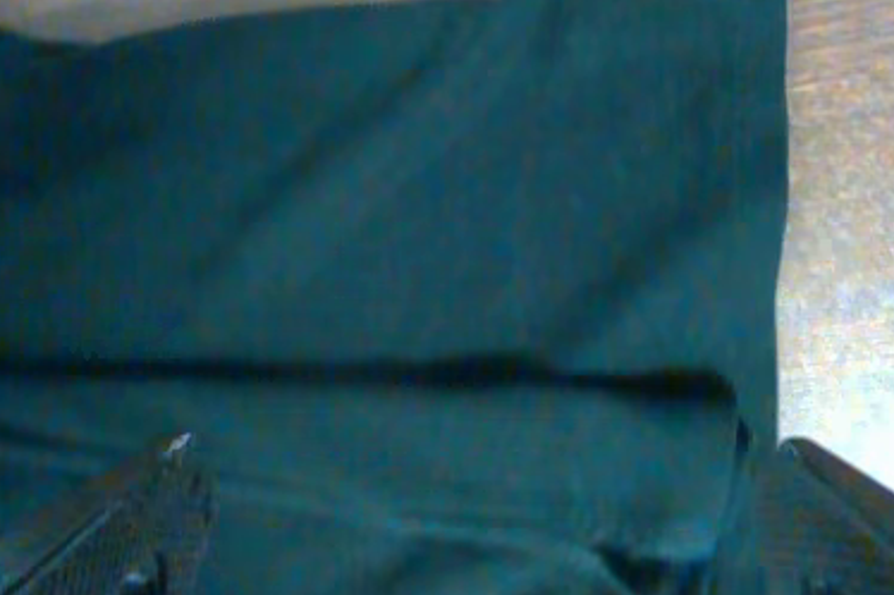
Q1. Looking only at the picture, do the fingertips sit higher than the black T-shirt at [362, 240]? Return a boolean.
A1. False

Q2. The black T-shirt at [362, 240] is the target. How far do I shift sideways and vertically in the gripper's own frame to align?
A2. Left 0.049 m, down 0.077 m

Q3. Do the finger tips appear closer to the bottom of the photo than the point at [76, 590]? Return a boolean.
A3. False

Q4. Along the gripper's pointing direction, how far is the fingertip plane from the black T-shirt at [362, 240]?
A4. Approx. 0.205 m

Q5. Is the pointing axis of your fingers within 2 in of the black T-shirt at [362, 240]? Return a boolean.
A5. False

